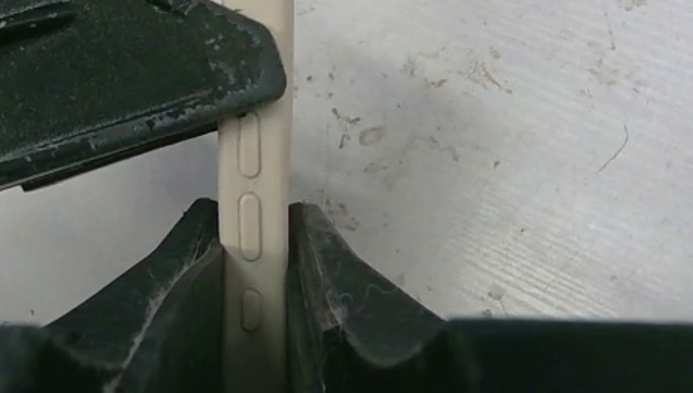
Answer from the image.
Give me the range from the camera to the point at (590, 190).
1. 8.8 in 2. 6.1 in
1
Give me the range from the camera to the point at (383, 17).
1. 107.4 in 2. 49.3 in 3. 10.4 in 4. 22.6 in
3
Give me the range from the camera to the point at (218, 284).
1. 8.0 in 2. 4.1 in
2
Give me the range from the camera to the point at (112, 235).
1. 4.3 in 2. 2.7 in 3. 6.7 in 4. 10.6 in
4
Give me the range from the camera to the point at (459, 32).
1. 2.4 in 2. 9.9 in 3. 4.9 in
2
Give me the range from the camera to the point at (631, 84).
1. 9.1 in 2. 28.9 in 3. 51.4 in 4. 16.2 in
1
